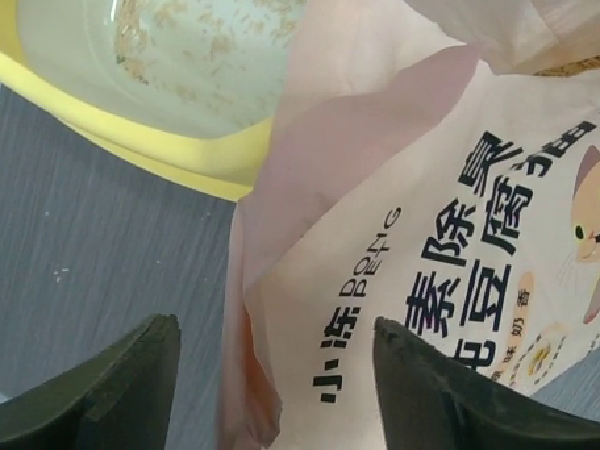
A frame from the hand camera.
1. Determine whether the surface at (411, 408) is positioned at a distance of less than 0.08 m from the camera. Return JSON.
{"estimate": false}
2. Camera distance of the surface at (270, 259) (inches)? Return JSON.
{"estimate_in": 4.6}
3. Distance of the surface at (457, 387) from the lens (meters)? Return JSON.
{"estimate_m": 0.089}
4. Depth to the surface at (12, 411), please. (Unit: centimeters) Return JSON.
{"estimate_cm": 7.6}
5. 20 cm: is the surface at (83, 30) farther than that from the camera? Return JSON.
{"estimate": true}
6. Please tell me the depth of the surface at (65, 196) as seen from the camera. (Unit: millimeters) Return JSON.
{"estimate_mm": 455}
